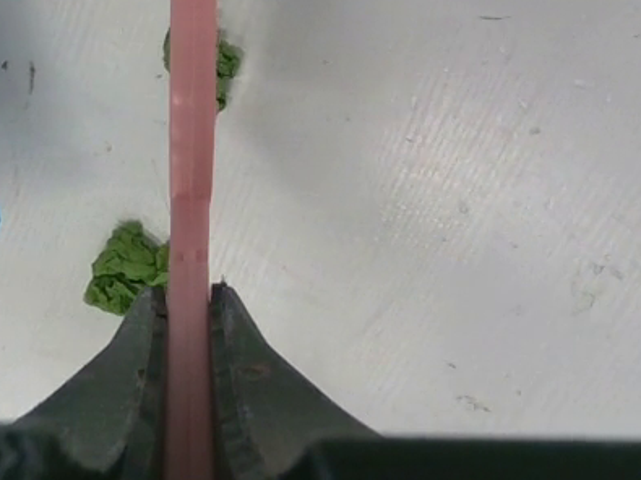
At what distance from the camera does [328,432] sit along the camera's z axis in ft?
0.243

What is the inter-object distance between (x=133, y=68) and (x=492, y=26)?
0.174 meters

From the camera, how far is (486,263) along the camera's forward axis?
14.51 inches

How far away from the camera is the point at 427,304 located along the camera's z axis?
376 mm

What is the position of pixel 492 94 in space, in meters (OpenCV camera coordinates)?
(0.079, -0.068, 0.345)

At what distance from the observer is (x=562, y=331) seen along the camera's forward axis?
1.236 feet

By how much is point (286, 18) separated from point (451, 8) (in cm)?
7.6

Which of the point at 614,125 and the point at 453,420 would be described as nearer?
the point at 614,125

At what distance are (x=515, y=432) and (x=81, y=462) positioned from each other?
0.383 meters

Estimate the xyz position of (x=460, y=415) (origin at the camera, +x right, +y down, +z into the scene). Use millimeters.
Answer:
(72, 93, 394)

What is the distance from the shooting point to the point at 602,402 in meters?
0.387

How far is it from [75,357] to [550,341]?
259 millimetres

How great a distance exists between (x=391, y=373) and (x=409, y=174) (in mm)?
109

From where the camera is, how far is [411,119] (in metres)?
0.349

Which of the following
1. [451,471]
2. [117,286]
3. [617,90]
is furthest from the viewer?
[117,286]

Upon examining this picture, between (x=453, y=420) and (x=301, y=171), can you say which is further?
(x=453, y=420)

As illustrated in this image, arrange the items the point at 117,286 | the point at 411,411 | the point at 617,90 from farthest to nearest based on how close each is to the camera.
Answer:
the point at 411,411
the point at 117,286
the point at 617,90

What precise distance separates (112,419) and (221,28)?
0.294 metres

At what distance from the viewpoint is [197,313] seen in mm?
114

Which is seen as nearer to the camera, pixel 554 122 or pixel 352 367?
pixel 554 122

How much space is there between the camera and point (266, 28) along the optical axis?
339mm

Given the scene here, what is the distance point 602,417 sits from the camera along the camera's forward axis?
38.9 cm

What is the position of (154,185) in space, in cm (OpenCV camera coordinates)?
(-8.9, -2.9, 36.5)
